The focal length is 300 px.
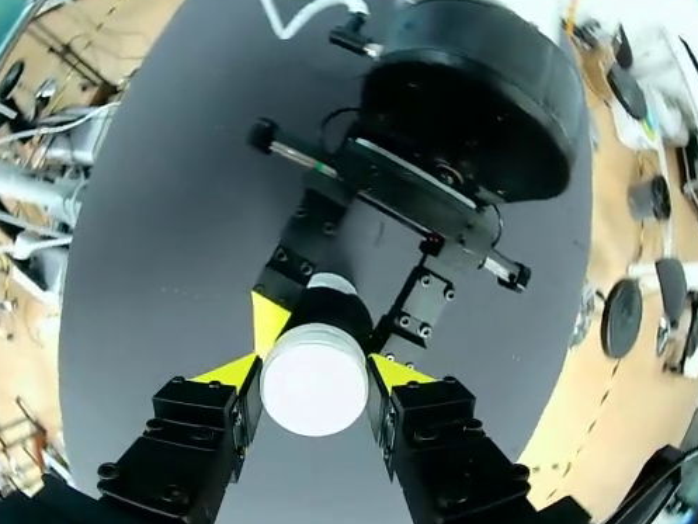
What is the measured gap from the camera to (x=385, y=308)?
29.9 centimetres

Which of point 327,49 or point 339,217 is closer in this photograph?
point 339,217

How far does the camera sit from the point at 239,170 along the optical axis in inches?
11.56

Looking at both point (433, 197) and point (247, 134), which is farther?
point (247, 134)

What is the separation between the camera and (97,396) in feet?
0.905

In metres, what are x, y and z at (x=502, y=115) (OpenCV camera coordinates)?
(0.036, -0.032, 0.055)

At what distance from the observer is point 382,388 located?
0.302 feet

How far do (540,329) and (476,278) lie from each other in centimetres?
11.9

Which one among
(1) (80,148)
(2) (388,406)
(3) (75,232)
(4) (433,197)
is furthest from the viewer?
(1) (80,148)

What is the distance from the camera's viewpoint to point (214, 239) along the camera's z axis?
29.1 centimetres

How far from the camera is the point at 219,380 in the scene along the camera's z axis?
0.280ft

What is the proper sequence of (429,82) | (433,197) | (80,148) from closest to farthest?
(429,82) < (433,197) < (80,148)

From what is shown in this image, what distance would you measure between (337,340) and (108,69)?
197.3 cm

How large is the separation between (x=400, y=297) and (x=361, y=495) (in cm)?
31.7

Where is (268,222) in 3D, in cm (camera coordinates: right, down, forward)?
(-8.2, -4.0, 29.4)

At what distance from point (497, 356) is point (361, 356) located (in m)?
0.272

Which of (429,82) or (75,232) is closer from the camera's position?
(429,82)

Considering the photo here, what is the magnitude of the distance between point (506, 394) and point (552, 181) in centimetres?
33.1

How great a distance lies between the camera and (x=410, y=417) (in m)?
0.070

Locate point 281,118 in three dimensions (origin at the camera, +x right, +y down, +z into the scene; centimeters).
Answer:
(-7.2, -16.0, 29.7)

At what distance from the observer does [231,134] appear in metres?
0.294

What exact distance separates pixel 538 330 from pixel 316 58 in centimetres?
43.1

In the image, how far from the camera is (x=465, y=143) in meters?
0.074
